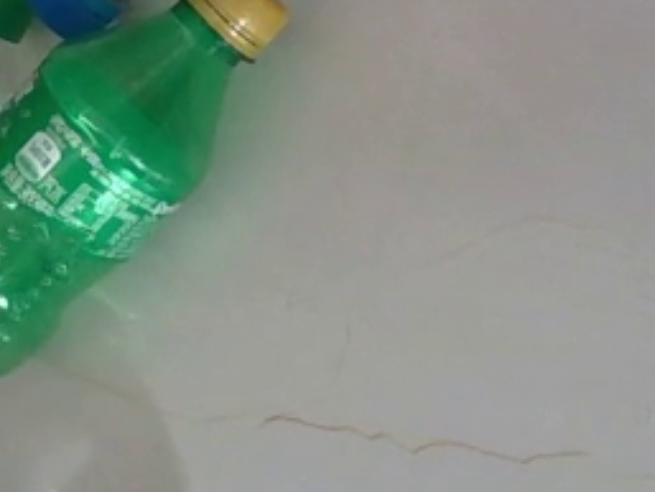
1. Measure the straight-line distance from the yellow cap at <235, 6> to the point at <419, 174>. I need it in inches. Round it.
About 3 inches, straight-line.
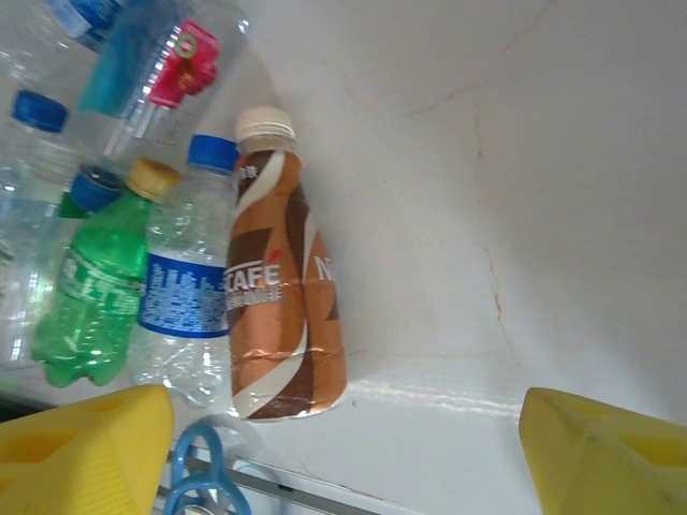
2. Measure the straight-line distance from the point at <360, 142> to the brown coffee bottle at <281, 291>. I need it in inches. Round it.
About 4 inches, straight-line.
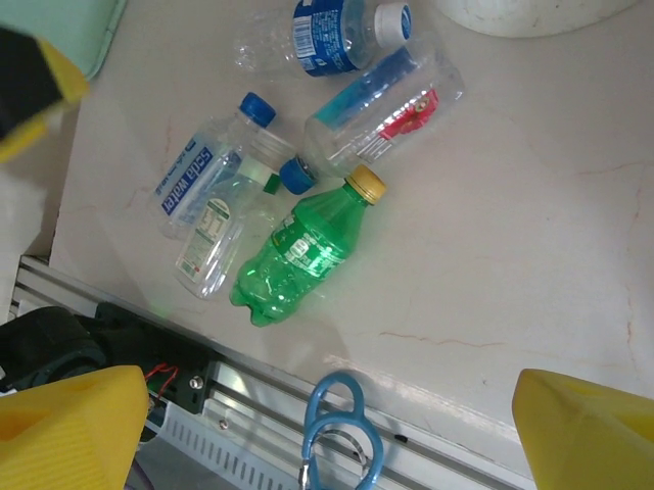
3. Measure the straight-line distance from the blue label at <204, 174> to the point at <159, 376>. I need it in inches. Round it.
About 9 inches, straight-line.
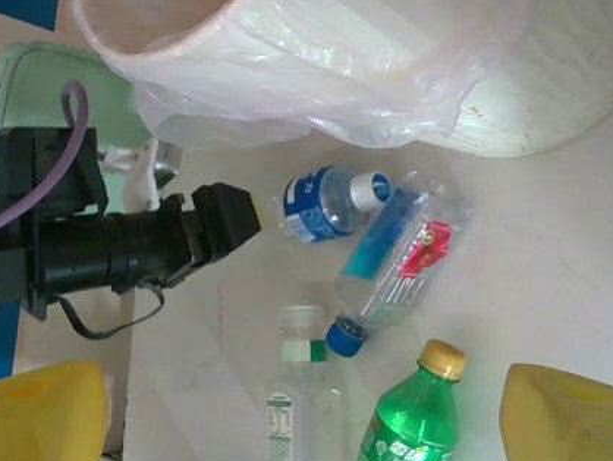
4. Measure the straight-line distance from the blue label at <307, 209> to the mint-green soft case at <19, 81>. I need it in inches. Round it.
About 15 inches, straight-line.
